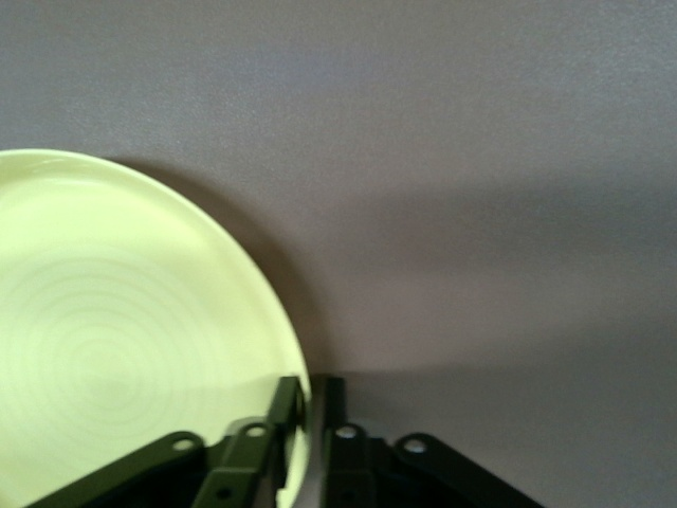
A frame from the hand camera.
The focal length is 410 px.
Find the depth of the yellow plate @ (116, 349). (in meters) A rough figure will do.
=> 0.17 meters
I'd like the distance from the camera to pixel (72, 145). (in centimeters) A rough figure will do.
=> 15 centimeters
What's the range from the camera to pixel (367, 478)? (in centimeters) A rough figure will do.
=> 9 centimeters
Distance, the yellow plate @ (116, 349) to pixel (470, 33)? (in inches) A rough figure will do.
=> 7 inches
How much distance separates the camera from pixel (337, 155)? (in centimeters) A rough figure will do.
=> 14 centimeters
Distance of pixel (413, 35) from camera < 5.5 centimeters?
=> no
